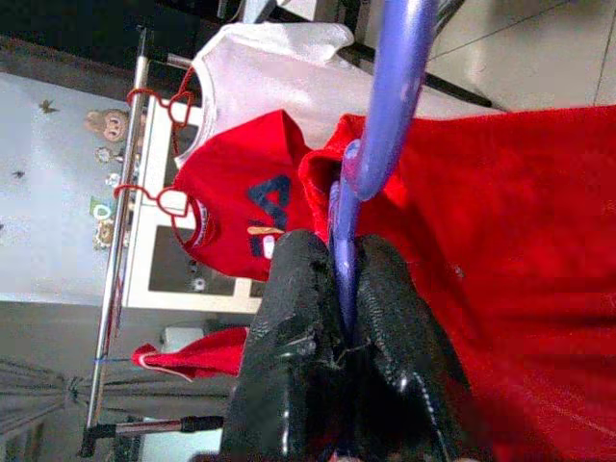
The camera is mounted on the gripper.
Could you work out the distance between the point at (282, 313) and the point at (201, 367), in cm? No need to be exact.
71 centimetres

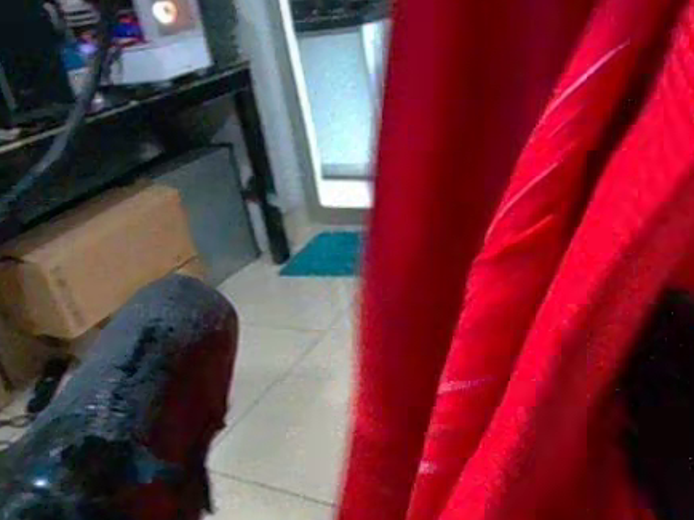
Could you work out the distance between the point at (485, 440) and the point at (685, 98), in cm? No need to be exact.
4 centimetres

